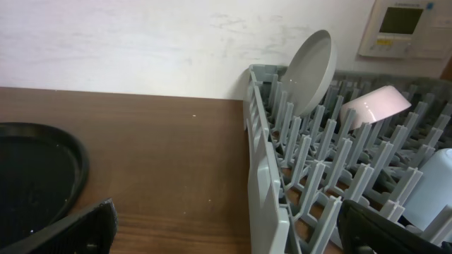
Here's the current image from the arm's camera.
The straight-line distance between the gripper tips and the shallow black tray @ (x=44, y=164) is 381 mm.
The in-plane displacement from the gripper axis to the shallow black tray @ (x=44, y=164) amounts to 281 mm left and 130 mm down.
